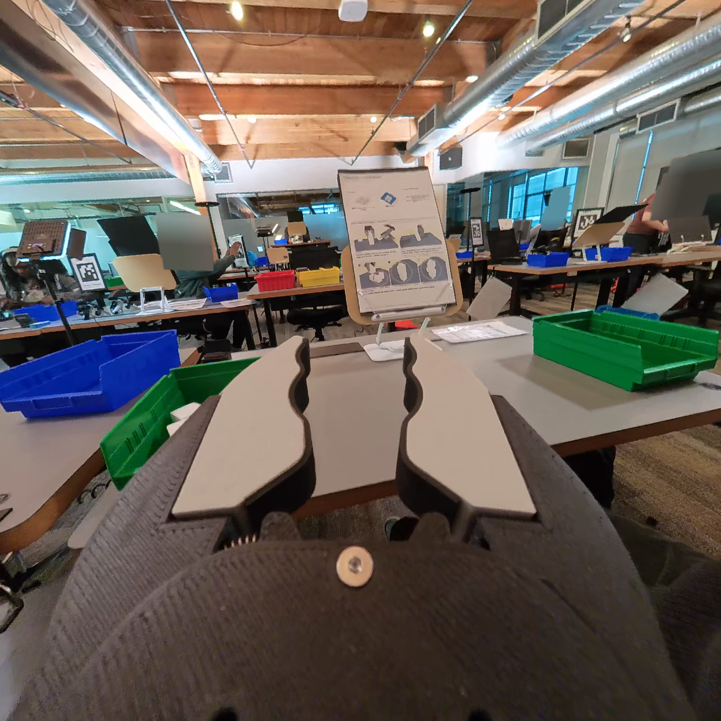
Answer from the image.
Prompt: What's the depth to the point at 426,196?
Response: 0.92 metres

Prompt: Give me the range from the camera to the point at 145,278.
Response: 1.98 metres

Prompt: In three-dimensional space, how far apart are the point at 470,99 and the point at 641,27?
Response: 1.99 metres

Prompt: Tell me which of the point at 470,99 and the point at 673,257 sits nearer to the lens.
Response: the point at 673,257

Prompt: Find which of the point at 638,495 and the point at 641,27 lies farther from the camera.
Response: the point at 641,27

